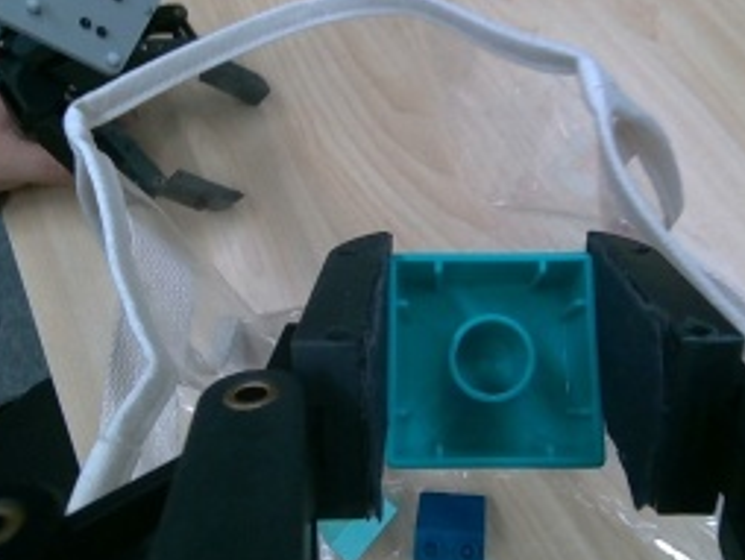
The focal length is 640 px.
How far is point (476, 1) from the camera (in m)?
0.43
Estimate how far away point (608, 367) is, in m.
0.09
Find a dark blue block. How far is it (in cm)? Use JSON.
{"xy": [453, 529], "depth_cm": 28.4}
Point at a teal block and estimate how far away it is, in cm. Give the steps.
Position in the image: (491, 359)
Edges: (494, 253), (494, 467)
Apparent size = 467 − 253 = 214 px
Real size ≈ 3.0 cm
Distance = focal length × real size ÷ apparent size = 640 × 3.0 ÷ 214 = 9.0 cm
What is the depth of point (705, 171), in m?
0.37
